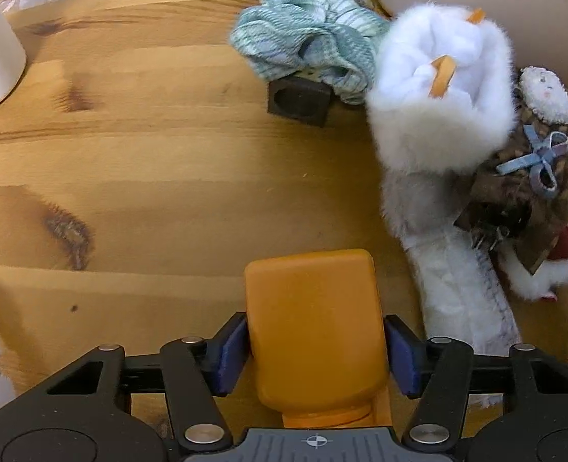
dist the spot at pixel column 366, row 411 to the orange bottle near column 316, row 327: 3.7cm
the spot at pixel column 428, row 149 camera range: 13.1cm
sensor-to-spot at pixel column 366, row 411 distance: 12.4cm
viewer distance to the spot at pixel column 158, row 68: 21.5cm
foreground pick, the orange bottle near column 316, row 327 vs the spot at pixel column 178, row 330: the orange bottle near column 316, row 327
